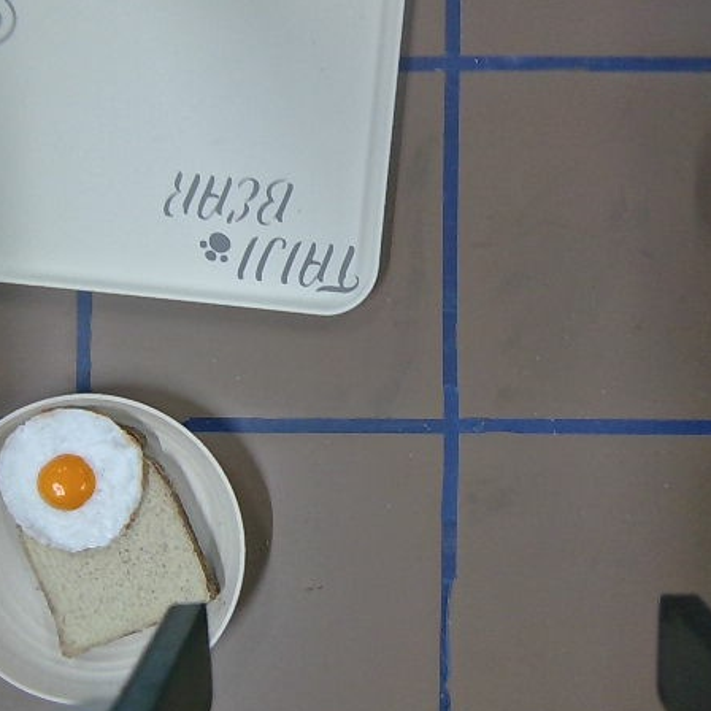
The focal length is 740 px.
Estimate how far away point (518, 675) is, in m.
0.488
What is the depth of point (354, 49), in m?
0.481
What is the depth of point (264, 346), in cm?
48.7
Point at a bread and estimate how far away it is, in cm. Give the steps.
Location: (111, 591)
Edge pixels: (44, 592), (187, 524)
Apparent span = sqrt((187 - 44)**2 + (592 - 524)**2) = 158 px
Physical span ~ 10.3 cm
Distance = focal length * physical span / apparent span = 740 * 10.3 / 158 = 48.2 cm
